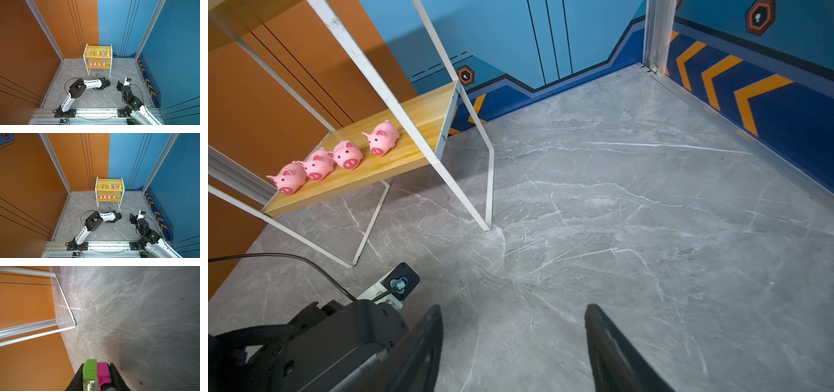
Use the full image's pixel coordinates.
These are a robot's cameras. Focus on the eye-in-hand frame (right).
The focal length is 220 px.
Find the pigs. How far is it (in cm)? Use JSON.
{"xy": [346, 156], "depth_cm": 28.8}
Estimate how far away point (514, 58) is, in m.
0.54
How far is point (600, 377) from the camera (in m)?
0.08
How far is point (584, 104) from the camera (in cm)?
50.0
